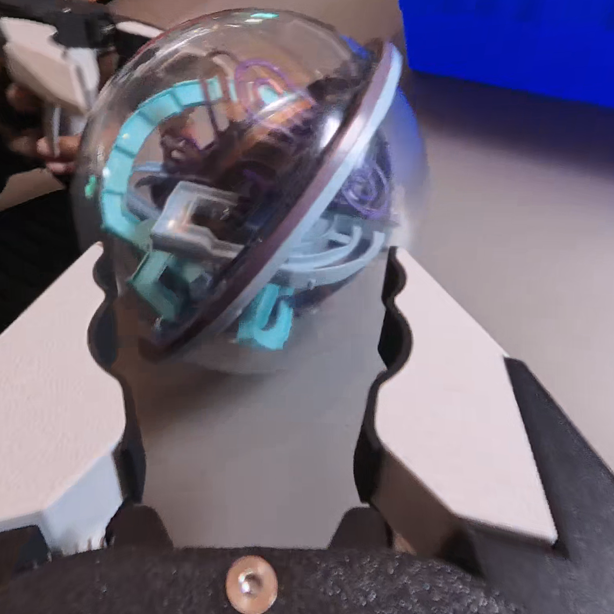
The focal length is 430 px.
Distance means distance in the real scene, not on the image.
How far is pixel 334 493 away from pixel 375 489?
139 mm

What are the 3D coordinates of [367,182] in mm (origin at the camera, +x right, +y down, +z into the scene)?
(18, -40, 139)

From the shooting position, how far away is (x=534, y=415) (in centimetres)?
8.2

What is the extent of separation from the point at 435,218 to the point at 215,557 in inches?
10.07

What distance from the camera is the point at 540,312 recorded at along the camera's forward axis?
23.5 cm

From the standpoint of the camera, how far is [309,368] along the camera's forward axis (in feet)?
0.794

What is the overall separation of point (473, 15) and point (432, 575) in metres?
0.336

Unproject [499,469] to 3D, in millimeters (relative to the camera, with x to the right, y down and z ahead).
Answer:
(29, 25, 72)

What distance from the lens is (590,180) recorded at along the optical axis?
0.269 m

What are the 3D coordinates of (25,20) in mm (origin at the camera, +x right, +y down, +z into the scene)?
(-157, -160, 215)

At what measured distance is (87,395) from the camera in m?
0.075

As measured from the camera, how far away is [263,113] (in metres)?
0.136

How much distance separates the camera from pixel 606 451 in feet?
0.654

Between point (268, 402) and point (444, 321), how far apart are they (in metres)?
0.152

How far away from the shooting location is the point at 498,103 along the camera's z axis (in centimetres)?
31.7

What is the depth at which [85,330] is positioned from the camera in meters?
0.088
